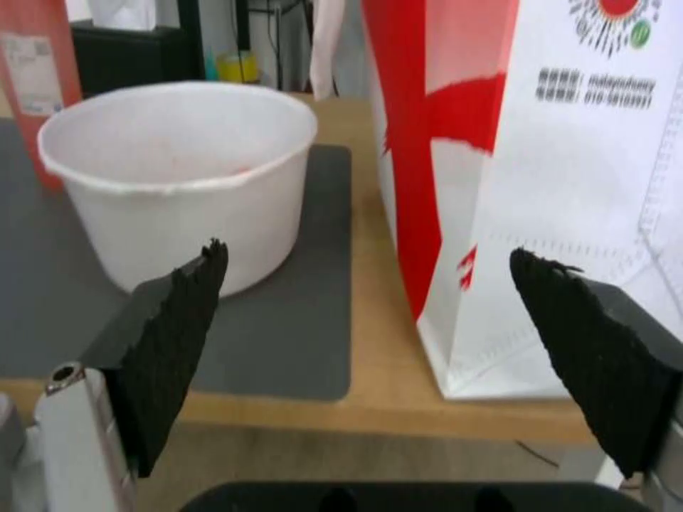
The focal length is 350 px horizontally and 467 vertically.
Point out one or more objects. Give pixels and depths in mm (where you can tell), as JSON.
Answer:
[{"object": "white bowl", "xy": [181, 181]}, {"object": "red-and-white takeout bag", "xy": [526, 177], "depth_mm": 184}]

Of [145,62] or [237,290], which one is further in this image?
[145,62]

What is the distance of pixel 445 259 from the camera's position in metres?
0.223

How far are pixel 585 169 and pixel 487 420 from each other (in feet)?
0.467

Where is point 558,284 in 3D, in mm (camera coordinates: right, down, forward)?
(62, 6, 98)

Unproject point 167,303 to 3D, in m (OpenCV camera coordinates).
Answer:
(-0.043, 0.009, 0.086)

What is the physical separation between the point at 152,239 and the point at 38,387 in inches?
4.16

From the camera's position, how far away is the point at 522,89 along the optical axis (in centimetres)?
16.8

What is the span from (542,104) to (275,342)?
218 mm

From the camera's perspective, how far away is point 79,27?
62.8 centimetres

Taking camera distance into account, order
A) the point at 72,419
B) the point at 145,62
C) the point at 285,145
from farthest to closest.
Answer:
the point at 145,62, the point at 285,145, the point at 72,419

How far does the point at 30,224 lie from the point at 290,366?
0.314 metres

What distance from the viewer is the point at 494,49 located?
16.6 centimetres

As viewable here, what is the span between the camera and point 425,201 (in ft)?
0.764

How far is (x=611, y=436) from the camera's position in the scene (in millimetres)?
81

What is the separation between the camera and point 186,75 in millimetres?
723

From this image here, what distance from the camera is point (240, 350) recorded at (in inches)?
10.70

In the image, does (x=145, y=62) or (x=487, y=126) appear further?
(x=145, y=62)
